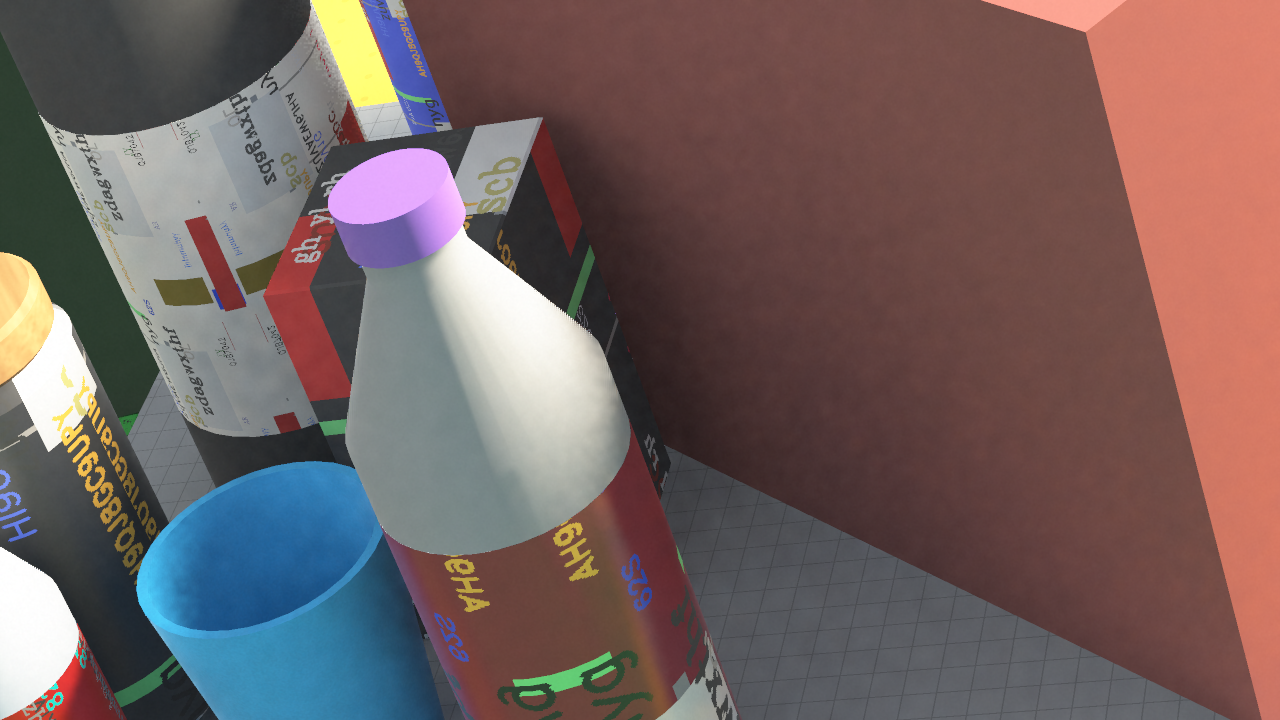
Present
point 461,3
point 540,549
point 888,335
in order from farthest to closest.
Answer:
point 461,3, point 888,335, point 540,549

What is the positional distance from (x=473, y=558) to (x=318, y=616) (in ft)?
0.269

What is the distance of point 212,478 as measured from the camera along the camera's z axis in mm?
1094

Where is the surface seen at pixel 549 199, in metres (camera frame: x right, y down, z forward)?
(-0.026, -0.046, 0.973)

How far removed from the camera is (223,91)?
3.238 feet

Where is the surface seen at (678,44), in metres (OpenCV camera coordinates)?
(0.010, -0.083, 0.902)

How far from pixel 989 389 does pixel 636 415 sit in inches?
6.54

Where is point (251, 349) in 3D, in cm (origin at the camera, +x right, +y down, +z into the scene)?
(-11.8, -0.3, 103.4)

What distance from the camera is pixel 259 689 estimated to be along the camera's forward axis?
0.907 meters

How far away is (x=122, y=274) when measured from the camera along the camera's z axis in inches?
40.88

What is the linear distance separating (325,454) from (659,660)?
227 mm

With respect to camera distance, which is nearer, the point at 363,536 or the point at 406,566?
the point at 406,566

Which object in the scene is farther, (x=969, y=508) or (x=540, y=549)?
(x=969, y=508)

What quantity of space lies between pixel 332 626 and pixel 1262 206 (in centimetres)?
26.7

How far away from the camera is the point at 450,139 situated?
3.213ft

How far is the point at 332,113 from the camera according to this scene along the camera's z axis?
102.1 centimetres

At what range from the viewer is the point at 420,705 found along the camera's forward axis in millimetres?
939

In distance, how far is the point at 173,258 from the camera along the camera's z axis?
3.334 feet

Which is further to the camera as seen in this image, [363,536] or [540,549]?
[363,536]

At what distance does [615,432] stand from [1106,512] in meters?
0.134

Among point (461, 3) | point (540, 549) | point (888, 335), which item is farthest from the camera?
point (461, 3)

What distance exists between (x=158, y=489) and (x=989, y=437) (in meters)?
0.334

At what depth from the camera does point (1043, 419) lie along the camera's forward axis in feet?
2.865
